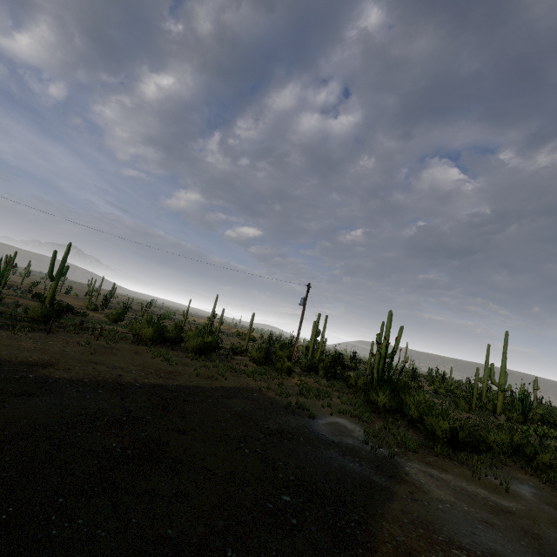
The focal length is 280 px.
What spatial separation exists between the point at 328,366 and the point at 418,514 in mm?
21599

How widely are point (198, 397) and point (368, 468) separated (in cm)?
683

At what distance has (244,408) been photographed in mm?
11570

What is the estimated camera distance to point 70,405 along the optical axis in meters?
7.59

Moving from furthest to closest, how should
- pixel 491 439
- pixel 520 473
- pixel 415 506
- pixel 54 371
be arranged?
pixel 491 439 > pixel 520 473 > pixel 54 371 > pixel 415 506

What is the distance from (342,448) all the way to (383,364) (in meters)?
13.7

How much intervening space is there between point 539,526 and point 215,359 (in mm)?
17876

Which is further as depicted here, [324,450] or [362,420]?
[362,420]

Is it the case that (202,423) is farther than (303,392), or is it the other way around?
(303,392)

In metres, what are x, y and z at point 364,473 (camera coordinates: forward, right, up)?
(8.36, 2.57, -5.86)

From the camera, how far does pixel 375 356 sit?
47.6 meters

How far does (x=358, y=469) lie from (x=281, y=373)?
1411cm

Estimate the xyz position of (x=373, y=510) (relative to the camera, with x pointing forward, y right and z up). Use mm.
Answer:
(6496, 2223, -5410)

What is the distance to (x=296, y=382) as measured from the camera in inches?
795

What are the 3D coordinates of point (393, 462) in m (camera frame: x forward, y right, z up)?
(10.06, 4.17, -6.65)

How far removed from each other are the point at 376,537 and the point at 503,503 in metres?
6.67

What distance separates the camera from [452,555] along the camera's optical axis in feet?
18.0

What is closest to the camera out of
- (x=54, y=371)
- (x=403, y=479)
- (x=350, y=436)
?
(x=403, y=479)

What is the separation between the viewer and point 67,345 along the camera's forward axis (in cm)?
1448

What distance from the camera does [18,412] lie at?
6.42 metres

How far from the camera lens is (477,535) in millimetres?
6602

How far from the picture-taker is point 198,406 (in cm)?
1036

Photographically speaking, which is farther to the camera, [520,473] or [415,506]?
[520,473]
